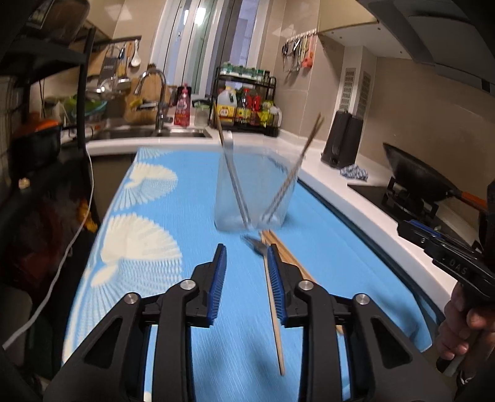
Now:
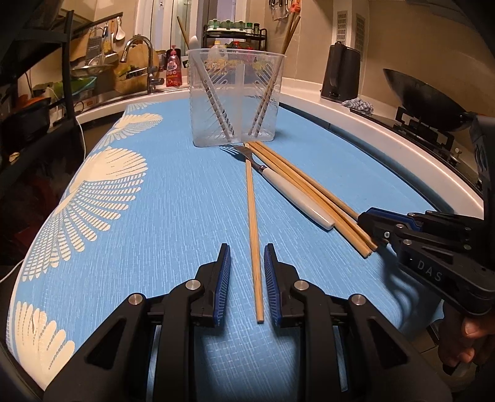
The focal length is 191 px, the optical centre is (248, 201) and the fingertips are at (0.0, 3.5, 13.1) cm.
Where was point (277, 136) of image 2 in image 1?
[286, 222]
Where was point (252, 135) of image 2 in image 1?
[265, 221]
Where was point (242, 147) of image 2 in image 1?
[259, 241]
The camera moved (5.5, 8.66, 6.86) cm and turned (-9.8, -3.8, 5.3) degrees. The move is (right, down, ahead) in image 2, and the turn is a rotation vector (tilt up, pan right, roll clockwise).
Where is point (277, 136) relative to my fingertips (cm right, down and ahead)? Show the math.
Same point in image 1: (286, 222)
Lens distortion: too large to triangulate
Depth by eye ≈ 33.7 cm
Right of the camera ≈ 5.6 cm
Down from the camera ≈ -12.0 cm
From the fingertips = (right, down, depth) - fingertips = (5.6, -12.0, 33.7) - (0.0, 3.5, 13.1) = (5.6, -15.5, 20.6) cm
Between the fingers? no
